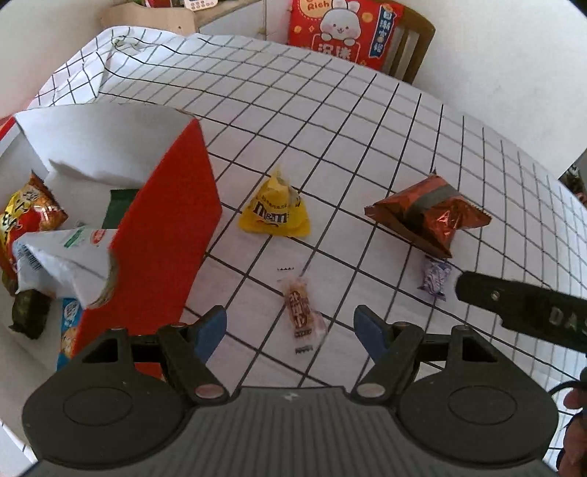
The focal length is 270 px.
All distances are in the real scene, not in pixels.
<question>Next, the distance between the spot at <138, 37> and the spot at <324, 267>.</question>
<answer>Best guess: 60.1 cm.</answer>
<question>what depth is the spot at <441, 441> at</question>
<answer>The camera is 3.9 cm from the spot at <441, 441>.</answer>
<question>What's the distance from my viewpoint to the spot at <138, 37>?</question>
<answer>It's 38.9 cm away.</answer>
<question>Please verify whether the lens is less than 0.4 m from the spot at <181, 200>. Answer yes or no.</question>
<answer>Yes</answer>
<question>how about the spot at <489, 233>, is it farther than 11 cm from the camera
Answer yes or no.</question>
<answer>Yes</answer>
